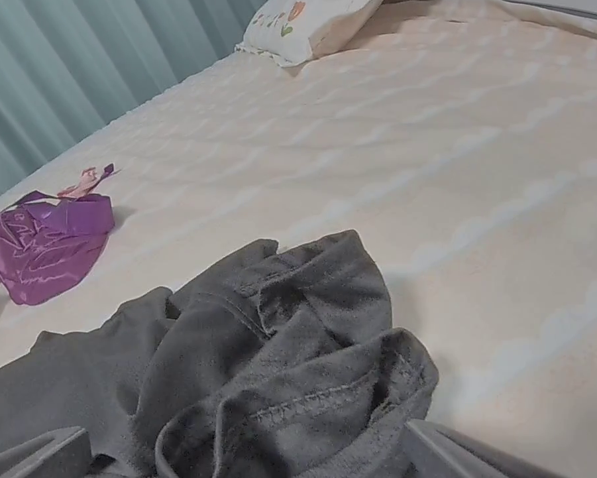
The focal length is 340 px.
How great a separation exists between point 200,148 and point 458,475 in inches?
18.33

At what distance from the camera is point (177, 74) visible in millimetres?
1410

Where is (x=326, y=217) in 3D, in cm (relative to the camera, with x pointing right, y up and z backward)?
(2.0, 1.6, -25.3)

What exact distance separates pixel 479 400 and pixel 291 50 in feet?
2.061

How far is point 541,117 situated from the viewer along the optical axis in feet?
0.844

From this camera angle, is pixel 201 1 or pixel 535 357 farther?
pixel 201 1

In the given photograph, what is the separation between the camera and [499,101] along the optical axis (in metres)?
0.296

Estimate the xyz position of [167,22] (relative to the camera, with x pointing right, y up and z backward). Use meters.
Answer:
(-0.525, 0.943, -1.271)

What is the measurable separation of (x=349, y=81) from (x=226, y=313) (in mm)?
399

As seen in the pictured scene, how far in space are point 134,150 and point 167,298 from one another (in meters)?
0.511

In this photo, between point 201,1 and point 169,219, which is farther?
point 201,1

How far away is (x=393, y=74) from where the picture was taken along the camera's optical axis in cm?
42.5

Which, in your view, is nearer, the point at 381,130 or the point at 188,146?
the point at 381,130

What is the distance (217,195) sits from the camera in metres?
0.339

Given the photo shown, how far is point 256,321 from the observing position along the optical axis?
0.522 feet

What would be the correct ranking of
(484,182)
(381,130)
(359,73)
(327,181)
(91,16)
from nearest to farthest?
(484,182)
(327,181)
(381,130)
(359,73)
(91,16)

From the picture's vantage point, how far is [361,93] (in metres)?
0.406

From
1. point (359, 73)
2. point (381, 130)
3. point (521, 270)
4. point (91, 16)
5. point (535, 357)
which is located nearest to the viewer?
point (535, 357)

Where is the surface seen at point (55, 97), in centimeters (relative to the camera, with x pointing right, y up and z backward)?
(-109.0, 67.7, -127.6)

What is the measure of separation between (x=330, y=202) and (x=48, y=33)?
162.9 cm

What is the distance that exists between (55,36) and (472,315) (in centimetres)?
174.6

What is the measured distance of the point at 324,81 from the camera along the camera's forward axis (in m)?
0.491

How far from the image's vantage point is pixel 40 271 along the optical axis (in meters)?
0.313
